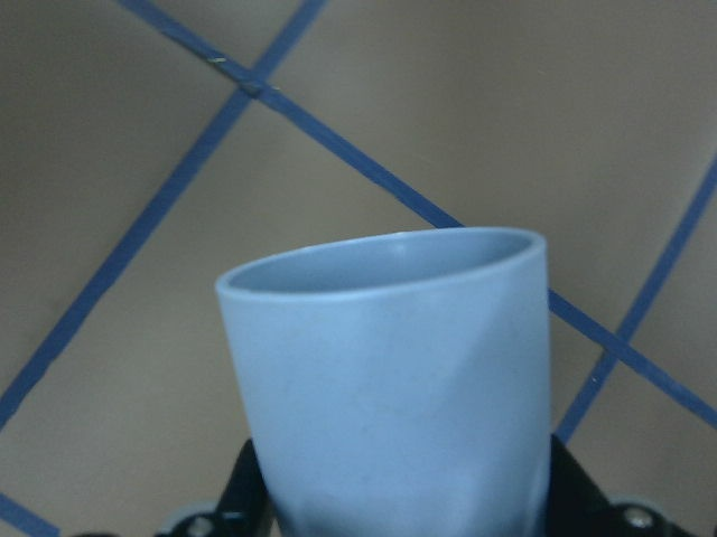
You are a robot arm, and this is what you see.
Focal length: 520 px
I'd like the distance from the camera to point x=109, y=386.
~0.25 m

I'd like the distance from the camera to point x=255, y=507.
~0.12 m

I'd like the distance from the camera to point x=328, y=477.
~0.12 m

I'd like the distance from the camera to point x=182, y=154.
~0.26 m

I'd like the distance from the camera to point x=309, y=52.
~0.28 m

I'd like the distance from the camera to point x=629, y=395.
~0.30 m

